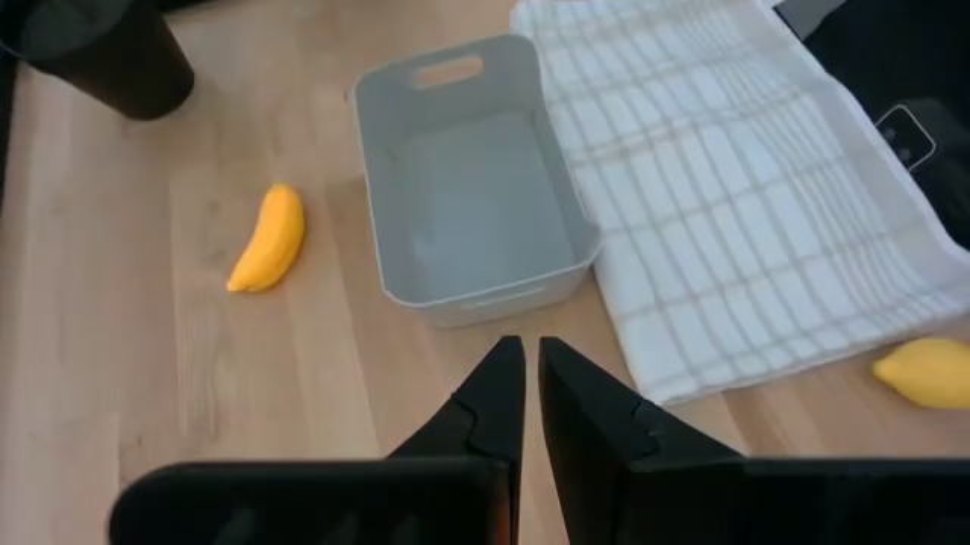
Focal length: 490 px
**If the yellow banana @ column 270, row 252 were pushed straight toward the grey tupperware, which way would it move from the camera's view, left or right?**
right

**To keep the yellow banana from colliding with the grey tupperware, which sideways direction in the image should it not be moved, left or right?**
right

